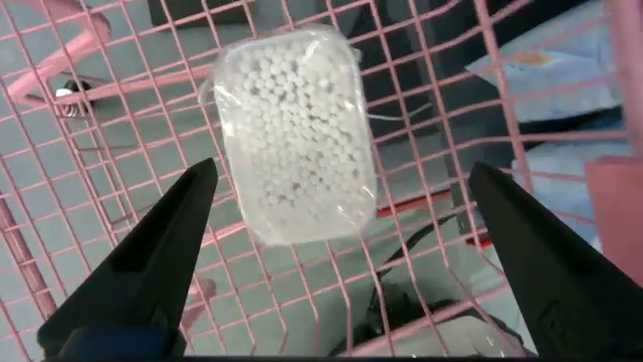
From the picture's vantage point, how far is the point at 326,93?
0.133 m

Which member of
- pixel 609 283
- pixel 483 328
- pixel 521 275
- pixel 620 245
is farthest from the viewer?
pixel 483 328

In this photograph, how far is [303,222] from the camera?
0.144m

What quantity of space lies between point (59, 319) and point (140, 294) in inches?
0.58

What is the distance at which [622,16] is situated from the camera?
10.6 cm

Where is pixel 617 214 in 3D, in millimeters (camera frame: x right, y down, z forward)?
(113, 10, 126)

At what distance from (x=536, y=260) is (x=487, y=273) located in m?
0.947

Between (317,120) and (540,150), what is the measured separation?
0.820ft

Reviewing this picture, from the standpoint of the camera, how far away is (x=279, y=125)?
135mm

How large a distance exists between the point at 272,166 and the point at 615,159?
131mm

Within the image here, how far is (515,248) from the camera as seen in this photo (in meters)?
0.097

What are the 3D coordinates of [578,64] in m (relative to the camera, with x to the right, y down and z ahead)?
(0.172, -0.082, 0.221)

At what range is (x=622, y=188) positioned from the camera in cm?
12.1

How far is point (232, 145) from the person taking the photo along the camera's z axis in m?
0.138

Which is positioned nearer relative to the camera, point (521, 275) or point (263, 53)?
point (521, 275)

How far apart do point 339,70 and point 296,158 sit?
0.039m

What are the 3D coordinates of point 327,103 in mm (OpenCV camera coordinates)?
(3, -34, 134)

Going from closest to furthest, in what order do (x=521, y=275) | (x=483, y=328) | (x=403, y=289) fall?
(x=521, y=275) < (x=483, y=328) < (x=403, y=289)

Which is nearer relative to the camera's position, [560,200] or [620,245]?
[620,245]

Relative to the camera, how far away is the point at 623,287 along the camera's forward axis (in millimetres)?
72

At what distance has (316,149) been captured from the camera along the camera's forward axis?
5.40 inches

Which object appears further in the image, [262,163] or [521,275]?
[262,163]

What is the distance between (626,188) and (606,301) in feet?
0.251
